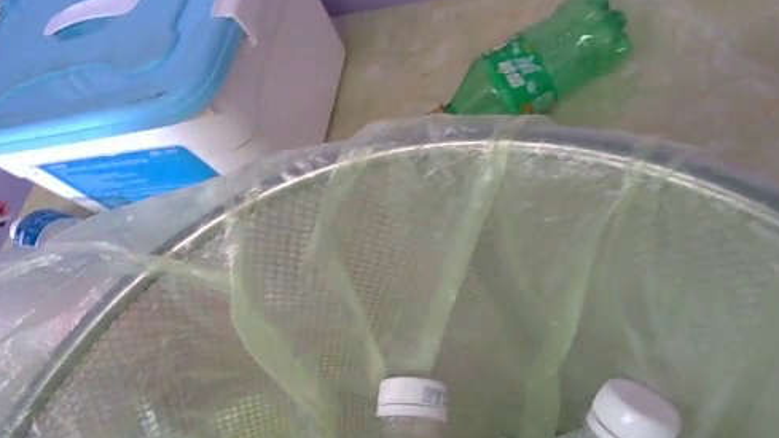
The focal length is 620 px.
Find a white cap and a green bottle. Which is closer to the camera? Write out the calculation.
White cap: pixel (403, 395), depth ≈ 25.7 cm
Green bottle: pixel (580, 43), depth ≈ 45.0 cm
Comparison: 25.7 < 45.0
Closer to the camera: white cap
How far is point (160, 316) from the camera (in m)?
0.191
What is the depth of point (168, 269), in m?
0.184
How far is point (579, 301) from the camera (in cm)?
20.9
